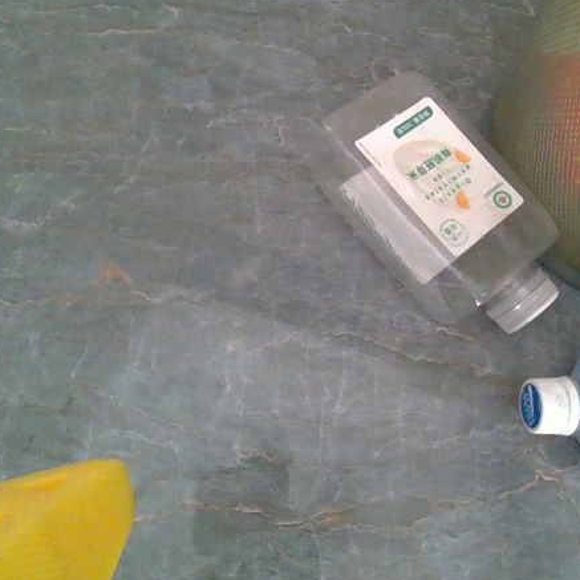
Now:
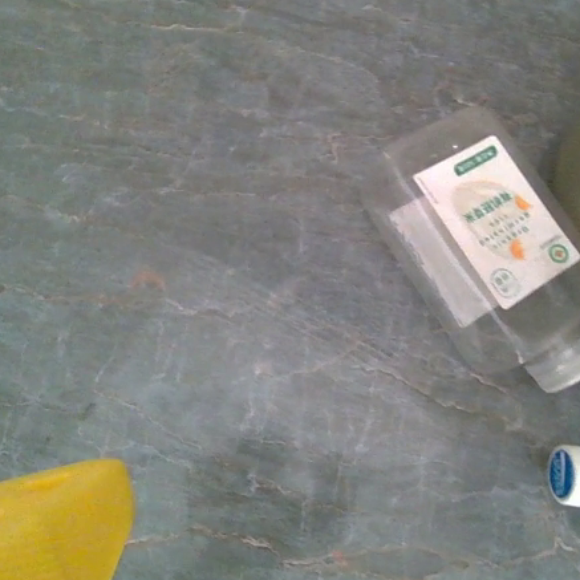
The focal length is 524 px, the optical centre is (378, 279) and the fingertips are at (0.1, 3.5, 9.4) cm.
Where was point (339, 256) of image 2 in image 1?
[297, 231]
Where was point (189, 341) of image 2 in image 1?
[159, 328]
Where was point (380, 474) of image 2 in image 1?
[359, 431]
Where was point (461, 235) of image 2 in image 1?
[407, 193]
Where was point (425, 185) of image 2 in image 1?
[367, 149]
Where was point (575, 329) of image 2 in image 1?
[526, 269]
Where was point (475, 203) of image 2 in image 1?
[418, 162]
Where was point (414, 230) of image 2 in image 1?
[363, 194]
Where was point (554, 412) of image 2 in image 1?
[521, 353]
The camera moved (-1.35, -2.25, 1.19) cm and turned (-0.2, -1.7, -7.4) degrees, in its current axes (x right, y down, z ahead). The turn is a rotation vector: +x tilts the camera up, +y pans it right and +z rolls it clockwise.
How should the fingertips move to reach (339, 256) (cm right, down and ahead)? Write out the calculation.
In image 1: (297, 231)
Lens distortion: small
Without the rotation = (297, 231) rotated by (0.2, 1.7, 7.4) degrees = (320, 220)
Disparity in y = 220 - 256 = -36 px
Pixels from centre = 220 - 279 = -59 px
Depth = (focal length * move down - pixels from centre * move ahead) / disparity = (524 * (-2.25) - (-59) * 1.19) / (-36) = (-1179 - (-70.21)) / (-36) = -1108.79 / (-36) = 30.8 cm
Right of the camera = (x - centre x) * depth / focal length = (339 - 378) * 30.8 / 524 = -2.3 cm
Down from the camera = (y - centre y) * depth / focal length = (256 - 279) * 30.8 / 524 = -1.4 cm
Offset = (right, down, depth) - fingertips = (-2.3, -1.4, 30.8) - (0.1, 3.5, 9.4) = (-2.4, -4.9, 21.4) cm
Would closing now pinch that exact spot? no
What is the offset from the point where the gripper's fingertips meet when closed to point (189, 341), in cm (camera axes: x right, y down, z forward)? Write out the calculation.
In image 1: (159, 328)
Lens distortion: small
Without the rotation = (159, 328) rotated by (0.2, 1.7, 7.4) degrees = (173, 298)
Disparity in y = 298 - 341 = -43 px
Pixels from centre = 298 - 279 = 19 px
Depth = (focal length * move down - pixels from centre * move ahead) / disparity = (524 * (-2.25) - 19 * 1.19) / (-43) = (-1179 - 22.61) / (-43) = -1201.61 / (-43) = 27.9 cm
Right of the camera = (x - centre x) * depth / focal length = (189 - 378) * 27.9 / 524 = -10.1 cm
Down from the camera = (y - centre y) * depth / focal length = (341 - 279) * 27.9 / 524 = 3.3 cm
Offset = (right, down, depth) - fingertips = (-10.1, 3.3, 27.9) - (0.1, 3.5, 9.4) = (-10.2, -0.2, 18.5) cm
Would closing now pinch that exact spot? no
